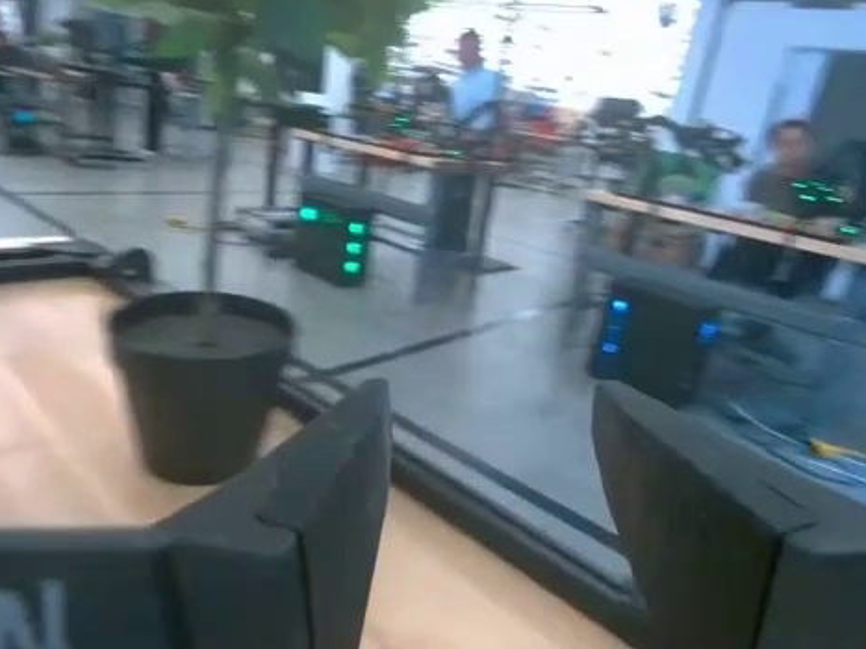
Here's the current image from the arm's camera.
lateral correction for the plant pot at <199, 384>	Left by 138 millimeters
forward reach from the fingertips to the plant pot at <199, 384>	207 millimeters
